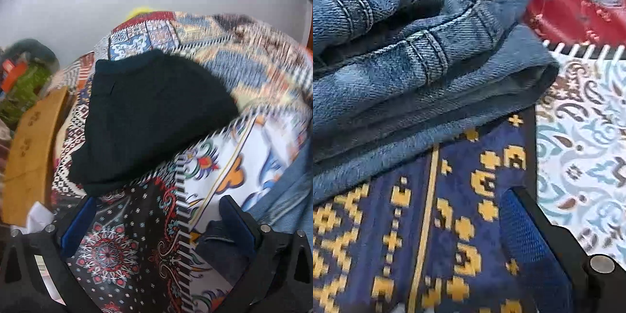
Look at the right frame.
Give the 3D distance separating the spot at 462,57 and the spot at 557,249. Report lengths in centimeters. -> 7.6 centimetres
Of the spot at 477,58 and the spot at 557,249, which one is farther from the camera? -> The spot at 477,58
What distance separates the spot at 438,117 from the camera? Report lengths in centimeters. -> 14.4 centimetres
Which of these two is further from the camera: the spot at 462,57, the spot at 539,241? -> The spot at 462,57
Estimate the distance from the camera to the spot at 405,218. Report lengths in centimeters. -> 13.0 centimetres
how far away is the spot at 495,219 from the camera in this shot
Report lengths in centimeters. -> 14.7 centimetres
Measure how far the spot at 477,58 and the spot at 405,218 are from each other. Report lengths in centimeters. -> 6.8 centimetres
